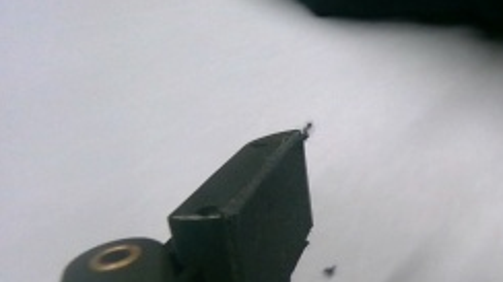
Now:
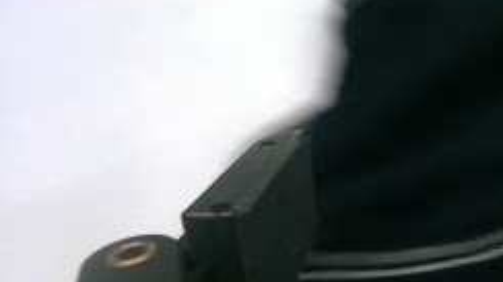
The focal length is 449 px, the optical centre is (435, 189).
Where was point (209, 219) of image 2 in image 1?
on the gripper
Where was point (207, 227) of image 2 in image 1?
on the gripper
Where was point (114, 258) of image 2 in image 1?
on the gripper
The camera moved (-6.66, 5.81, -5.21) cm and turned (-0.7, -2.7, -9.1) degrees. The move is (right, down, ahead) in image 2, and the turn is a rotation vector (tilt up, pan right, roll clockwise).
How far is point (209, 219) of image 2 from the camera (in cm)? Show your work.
In image 1: it moves with the camera, so can't triangulate
Estimated depth ~ 6.9 cm
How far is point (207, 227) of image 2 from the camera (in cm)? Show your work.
In image 1: it moves with the camera, so can't triangulate
Estimated depth ~ 6.9 cm
